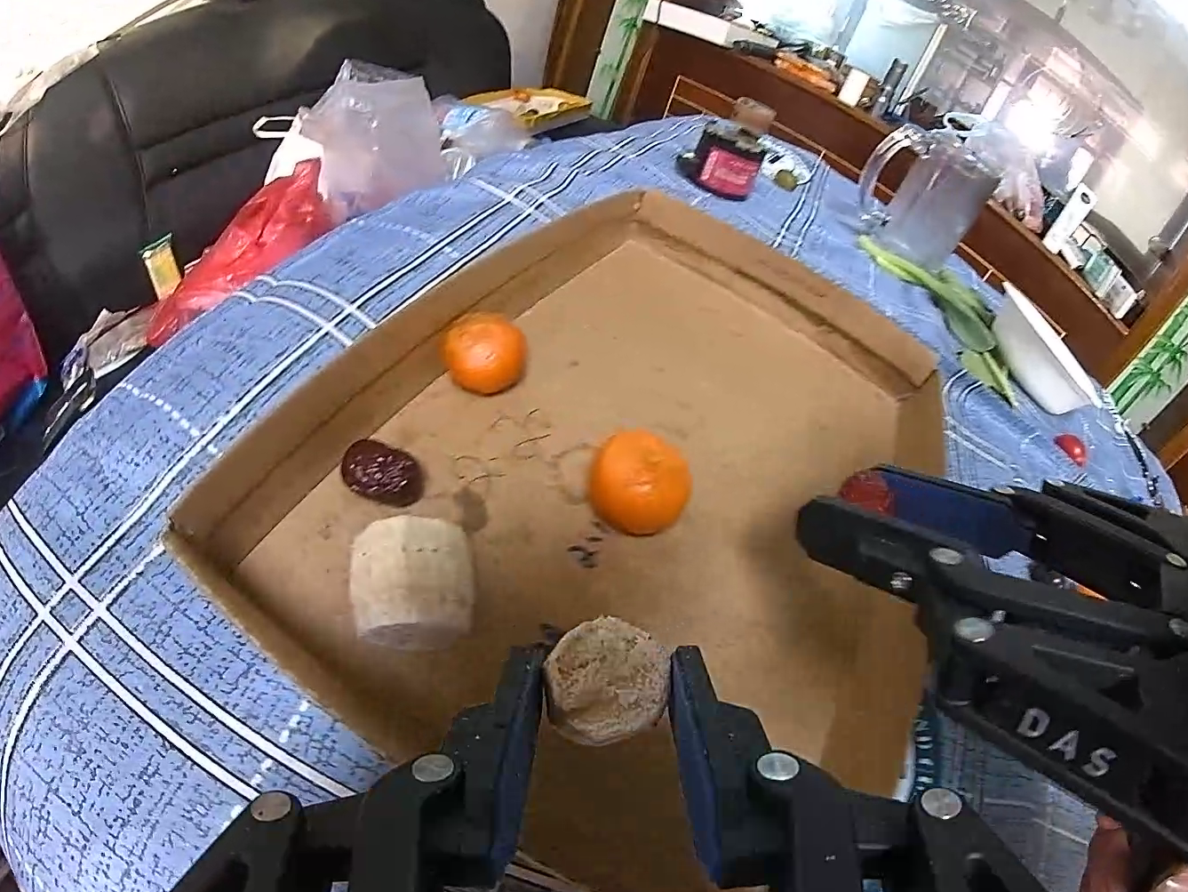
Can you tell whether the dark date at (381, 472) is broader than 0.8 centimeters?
Yep.

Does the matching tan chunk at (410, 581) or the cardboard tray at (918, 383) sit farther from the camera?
cardboard tray

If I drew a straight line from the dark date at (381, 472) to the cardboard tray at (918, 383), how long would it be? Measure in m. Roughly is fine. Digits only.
0.28

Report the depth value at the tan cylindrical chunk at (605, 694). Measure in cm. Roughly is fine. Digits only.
11

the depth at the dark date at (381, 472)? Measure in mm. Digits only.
160

